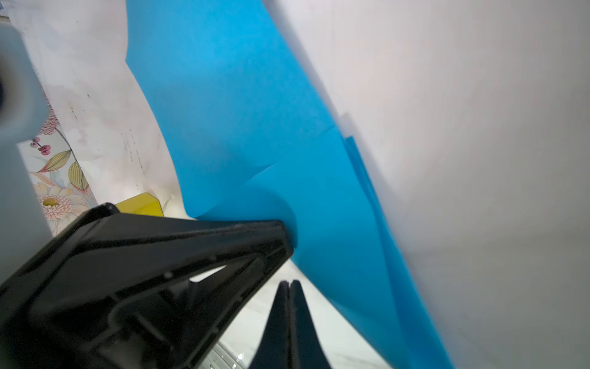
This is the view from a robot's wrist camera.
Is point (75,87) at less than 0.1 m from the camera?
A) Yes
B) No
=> B
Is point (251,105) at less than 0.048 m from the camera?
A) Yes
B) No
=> B
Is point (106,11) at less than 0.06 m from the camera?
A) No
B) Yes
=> A
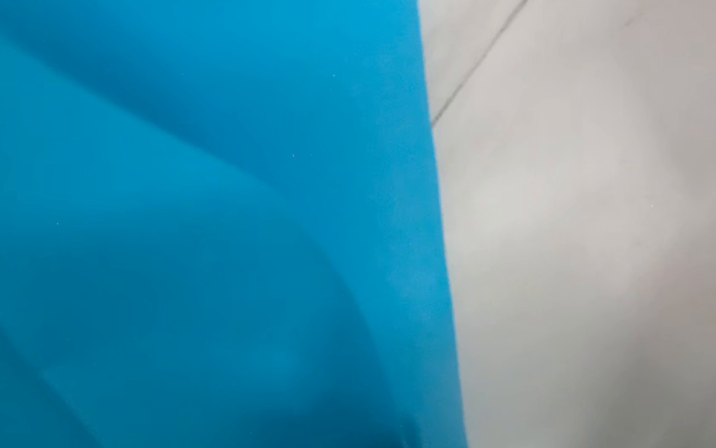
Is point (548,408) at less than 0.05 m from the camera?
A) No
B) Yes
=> A
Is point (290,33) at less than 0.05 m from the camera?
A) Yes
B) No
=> B
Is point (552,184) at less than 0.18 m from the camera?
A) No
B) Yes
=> B
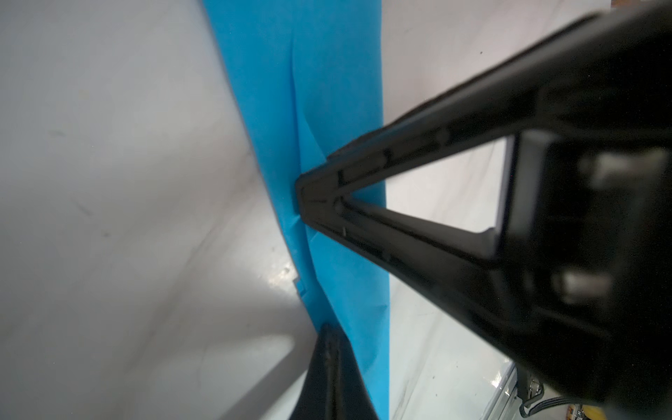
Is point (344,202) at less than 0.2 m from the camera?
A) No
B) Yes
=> B
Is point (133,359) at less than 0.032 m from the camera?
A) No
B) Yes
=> A
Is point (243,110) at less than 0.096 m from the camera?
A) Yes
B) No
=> A
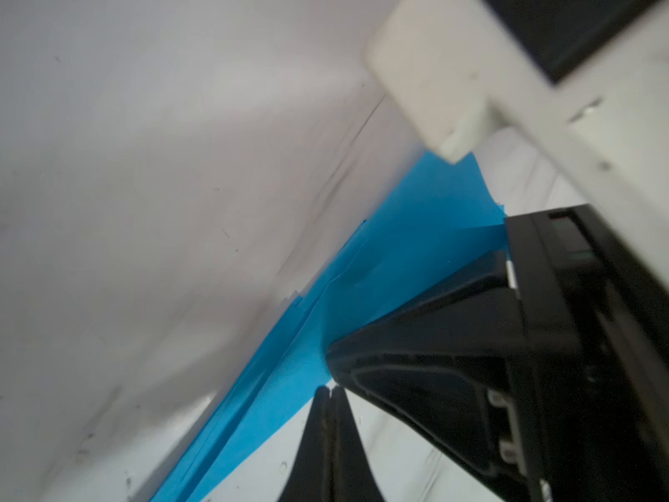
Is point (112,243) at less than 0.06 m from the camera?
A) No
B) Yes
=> A
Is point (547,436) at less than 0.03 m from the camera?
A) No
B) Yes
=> A
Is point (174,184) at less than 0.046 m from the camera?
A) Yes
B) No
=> B
